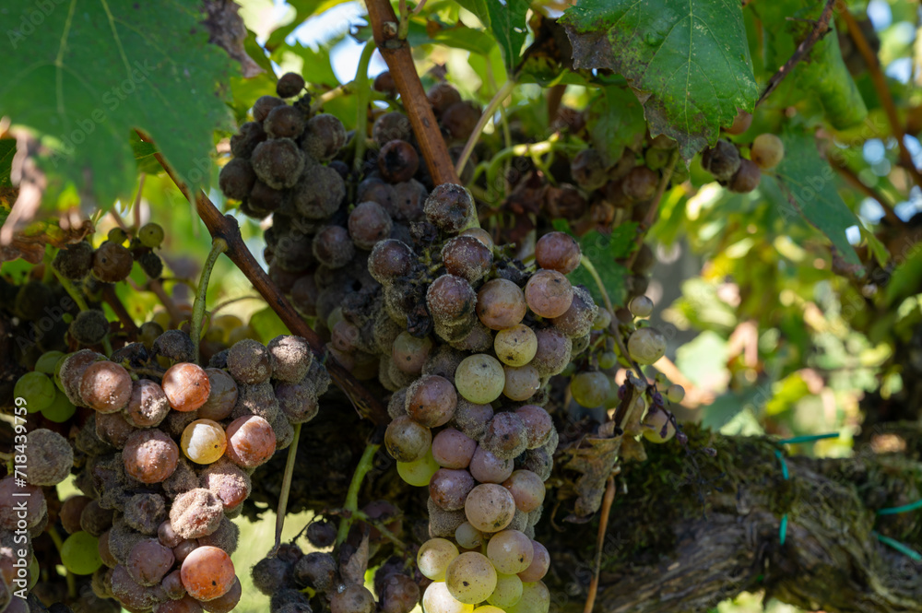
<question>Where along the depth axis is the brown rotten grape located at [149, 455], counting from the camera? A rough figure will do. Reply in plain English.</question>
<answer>From where the picture was taken, the brown rotten grape located at [149, 455] is about 22cm away.</answer>
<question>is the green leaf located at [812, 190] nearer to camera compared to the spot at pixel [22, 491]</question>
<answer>No</answer>
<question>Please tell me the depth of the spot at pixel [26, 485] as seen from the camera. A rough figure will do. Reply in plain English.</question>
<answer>From the lens, the spot at pixel [26, 485] is about 23cm away.</answer>
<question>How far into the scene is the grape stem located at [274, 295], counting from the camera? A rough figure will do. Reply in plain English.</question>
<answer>The grape stem located at [274, 295] has a depth from the camera of 26cm.</answer>
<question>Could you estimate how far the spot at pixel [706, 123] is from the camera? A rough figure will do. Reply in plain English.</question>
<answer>Relative to the camera, the spot at pixel [706, 123] sits at a depth of 26cm.</answer>
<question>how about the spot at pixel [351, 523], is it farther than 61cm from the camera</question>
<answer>No</answer>
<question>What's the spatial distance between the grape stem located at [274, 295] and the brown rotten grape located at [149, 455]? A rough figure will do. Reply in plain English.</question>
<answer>The estimated distance from the brown rotten grape located at [149, 455] to the grape stem located at [274, 295] is 6cm.</answer>
